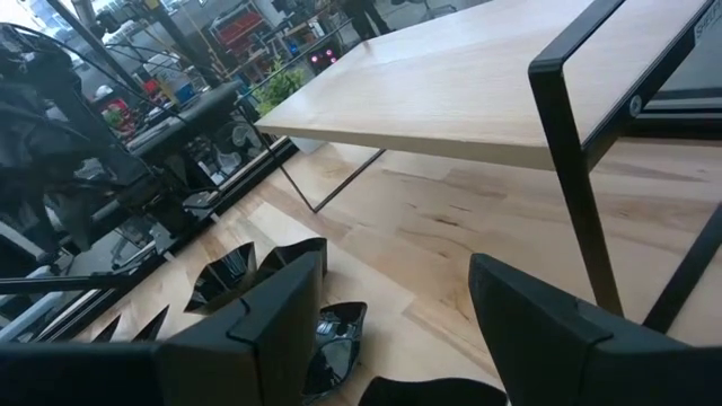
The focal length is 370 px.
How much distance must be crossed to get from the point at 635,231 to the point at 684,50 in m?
0.14

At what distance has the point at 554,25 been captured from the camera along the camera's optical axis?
0.21 meters

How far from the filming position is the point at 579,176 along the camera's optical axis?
12.6 centimetres

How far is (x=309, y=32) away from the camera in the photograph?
373.6cm

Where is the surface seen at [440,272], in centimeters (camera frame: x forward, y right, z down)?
(31.4, 6.8, 5.7)

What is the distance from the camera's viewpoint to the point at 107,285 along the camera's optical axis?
63.1cm

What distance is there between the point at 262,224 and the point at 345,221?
181 mm

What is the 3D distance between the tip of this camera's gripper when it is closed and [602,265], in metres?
0.10

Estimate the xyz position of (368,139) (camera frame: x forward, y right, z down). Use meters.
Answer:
(0.235, 0.005, -0.042)

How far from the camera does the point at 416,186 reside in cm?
43.6

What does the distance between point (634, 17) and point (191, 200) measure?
73.1 centimetres

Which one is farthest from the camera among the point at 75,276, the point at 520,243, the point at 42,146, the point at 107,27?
the point at 107,27

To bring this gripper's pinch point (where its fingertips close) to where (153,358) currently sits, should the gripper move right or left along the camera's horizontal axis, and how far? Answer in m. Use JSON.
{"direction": "left", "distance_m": 0.031}

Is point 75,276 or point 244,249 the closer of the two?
point 244,249

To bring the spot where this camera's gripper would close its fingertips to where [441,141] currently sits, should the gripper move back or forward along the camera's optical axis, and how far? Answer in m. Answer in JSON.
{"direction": "forward", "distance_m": 0.068}

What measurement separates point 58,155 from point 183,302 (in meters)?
0.24

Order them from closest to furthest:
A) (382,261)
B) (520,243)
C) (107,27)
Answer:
(520,243) < (382,261) < (107,27)

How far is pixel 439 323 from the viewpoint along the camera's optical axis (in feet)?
0.90

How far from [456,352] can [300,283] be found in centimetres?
20.1

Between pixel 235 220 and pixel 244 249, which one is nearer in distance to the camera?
pixel 244 249

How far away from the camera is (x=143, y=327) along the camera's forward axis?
49.9cm

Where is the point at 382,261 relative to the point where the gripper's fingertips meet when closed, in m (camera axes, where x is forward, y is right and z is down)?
(0.253, 0.011, 0.036)

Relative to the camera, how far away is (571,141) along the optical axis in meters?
0.12

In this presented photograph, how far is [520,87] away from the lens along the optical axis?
0.580 feet

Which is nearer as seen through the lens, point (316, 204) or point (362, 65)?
point (362, 65)

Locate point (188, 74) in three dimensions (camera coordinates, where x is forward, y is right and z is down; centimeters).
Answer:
(137.2, -64.7, -49.1)

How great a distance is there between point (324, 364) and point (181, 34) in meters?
1.42
